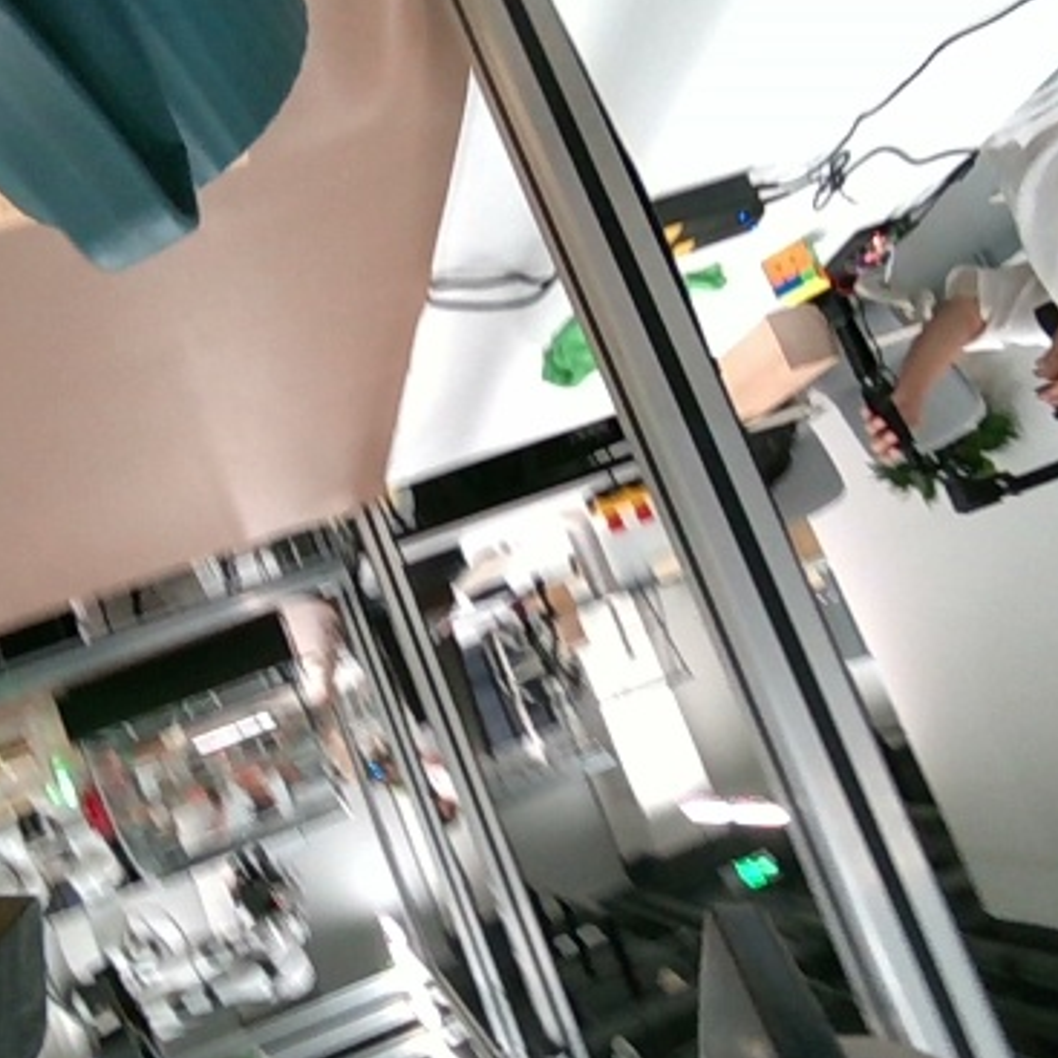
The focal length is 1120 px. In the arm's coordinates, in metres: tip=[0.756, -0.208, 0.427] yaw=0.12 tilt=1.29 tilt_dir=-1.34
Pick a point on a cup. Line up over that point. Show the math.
Cup: pixel (64, 12)
Where the gripper would land: (101, 239)
Error right in the picture ≈ 0.009 m (measured parallel to the ground, though from here the point appears left of the landing spot)
Error up in the picture ≈ 0.017 m
Picture right, in the arm's axes = (cos(yaw), sin(yaw)) = (cos(0.12), sin(0.12)) = (0.993, 0.120)
Picture up, in the arm's axes = (-sin(yaw), cos(yaw)) = (-0.120, 0.993)
Move = error right × picture right + error up × picture up = 0.009 × (0.993, 0.120) + 0.017 × (-0.120, 0.993) = (0.007, 0.018) m
New position = tip + move = (0.756, -0.208) + (0.007, 0.018) = (0.763, -0.190) m
Distance to move = √(0.007² + 0.018²) = 0.019 m
Lined up already (within 0.02 m)? 0.019 < 0.02, so yes
